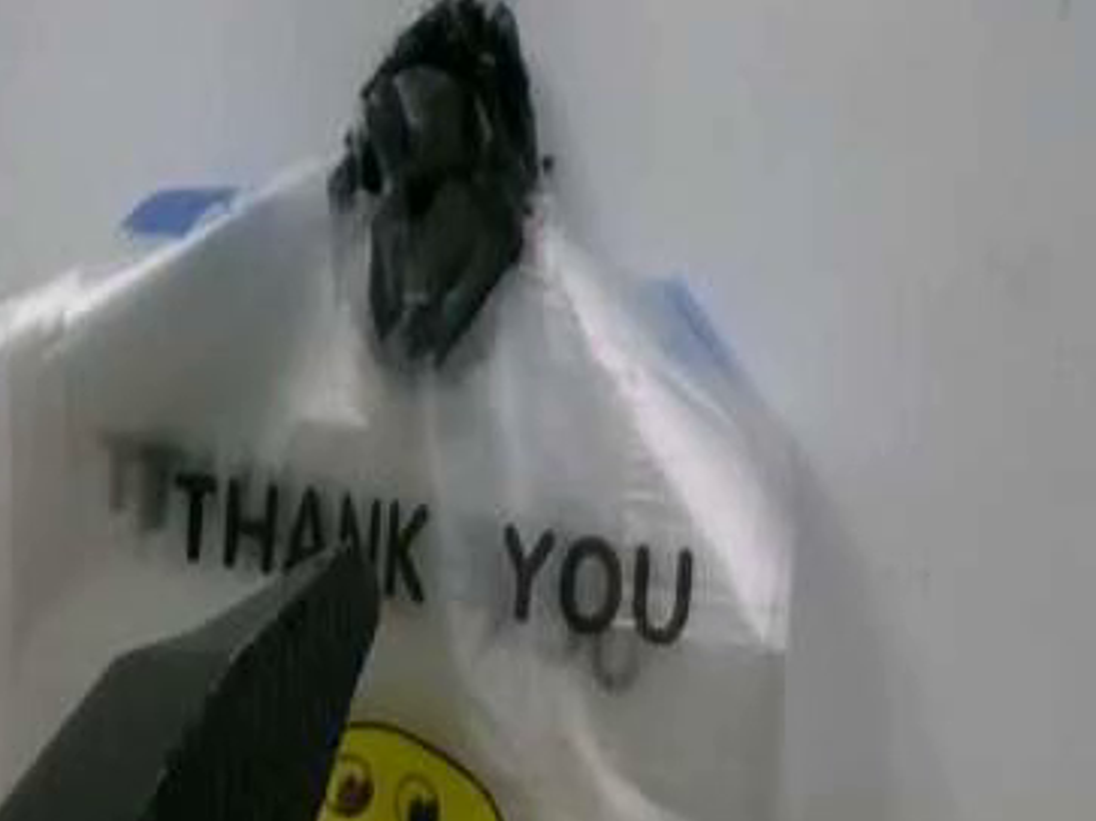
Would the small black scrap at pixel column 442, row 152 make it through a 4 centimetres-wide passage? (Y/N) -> N.
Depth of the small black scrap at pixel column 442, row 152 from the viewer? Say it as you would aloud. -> Forty centimetres.
